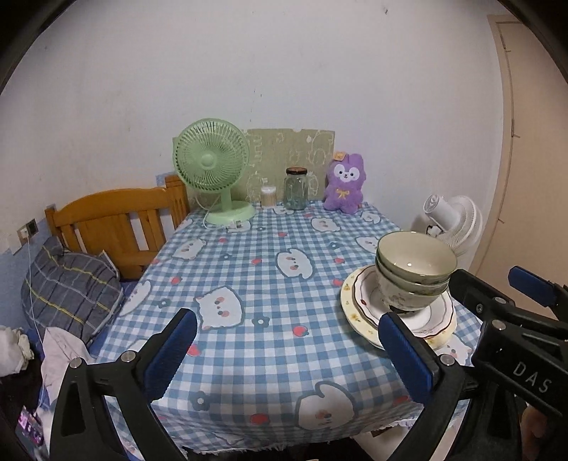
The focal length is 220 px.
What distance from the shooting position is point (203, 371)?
0.248m

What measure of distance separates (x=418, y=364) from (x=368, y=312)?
0.230 metres

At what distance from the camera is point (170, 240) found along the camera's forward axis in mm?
560

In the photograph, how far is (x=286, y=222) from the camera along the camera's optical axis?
2.149 ft

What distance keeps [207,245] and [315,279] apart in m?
0.294

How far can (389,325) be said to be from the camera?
0.095m

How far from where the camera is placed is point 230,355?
0.275 meters

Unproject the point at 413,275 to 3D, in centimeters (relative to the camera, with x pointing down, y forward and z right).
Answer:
(3.4, 23.1, 15.4)

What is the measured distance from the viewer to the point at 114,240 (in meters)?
0.789

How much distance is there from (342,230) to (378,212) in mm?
234

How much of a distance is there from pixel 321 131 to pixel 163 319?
0.743 meters

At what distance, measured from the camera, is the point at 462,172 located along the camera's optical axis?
79.3 cm

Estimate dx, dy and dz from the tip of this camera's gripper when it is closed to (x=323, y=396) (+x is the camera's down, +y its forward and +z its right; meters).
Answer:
(0.149, 0.091, 0.045)

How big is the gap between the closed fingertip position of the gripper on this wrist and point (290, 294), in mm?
263

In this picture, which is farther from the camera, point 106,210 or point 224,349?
point 106,210

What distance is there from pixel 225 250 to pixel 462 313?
55.1cm

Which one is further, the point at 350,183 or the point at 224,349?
the point at 350,183

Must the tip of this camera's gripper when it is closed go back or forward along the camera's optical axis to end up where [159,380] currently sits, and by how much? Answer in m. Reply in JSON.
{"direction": "back", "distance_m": 0.067}

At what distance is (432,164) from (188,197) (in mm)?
1056

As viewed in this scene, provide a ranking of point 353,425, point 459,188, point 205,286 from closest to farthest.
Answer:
point 353,425 → point 205,286 → point 459,188

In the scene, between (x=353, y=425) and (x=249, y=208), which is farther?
(x=249, y=208)

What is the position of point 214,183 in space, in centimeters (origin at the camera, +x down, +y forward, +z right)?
(-17.7, 55.6, -19.7)

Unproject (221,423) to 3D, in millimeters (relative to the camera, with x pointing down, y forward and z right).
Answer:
(213, 192, -79)

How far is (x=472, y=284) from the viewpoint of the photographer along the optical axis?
9.0 cm

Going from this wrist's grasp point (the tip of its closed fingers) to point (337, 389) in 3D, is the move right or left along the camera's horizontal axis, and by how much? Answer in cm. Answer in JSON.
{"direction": "right", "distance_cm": 6.5}

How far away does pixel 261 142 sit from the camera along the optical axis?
27.70 inches

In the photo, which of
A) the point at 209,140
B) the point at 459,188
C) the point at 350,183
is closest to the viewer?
the point at 209,140
